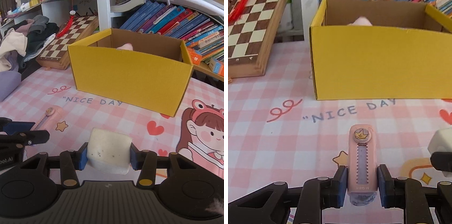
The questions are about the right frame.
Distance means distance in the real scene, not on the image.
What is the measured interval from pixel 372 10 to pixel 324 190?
0.41 meters

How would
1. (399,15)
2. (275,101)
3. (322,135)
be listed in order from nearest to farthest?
(322,135) < (275,101) < (399,15)

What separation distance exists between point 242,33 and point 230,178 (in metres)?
0.29

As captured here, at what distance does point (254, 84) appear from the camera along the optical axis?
347mm

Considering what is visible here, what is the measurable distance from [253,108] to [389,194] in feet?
0.88

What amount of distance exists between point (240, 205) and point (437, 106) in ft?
1.00

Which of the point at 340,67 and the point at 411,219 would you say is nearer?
the point at 411,219

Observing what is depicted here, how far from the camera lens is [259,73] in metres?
0.36

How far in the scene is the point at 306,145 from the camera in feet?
0.81

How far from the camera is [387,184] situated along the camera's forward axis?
10.3 cm

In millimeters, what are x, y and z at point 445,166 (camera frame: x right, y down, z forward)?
(92, 48, 154)

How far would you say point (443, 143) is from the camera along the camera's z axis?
0.550ft

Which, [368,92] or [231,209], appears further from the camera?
[368,92]

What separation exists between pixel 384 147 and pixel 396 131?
0.03m

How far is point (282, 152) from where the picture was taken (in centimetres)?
23.9

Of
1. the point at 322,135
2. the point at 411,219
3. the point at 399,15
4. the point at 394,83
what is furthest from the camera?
the point at 399,15

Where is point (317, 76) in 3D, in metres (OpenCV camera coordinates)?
(-0.032, -0.049, 0.278)

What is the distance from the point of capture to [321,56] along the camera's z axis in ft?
0.83

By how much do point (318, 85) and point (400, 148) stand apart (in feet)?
0.48

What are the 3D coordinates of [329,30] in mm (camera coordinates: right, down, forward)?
(-15, -99, 228)

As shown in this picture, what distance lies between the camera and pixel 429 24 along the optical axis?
0.38 meters

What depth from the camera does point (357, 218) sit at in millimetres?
177

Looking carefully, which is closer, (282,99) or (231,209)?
(231,209)
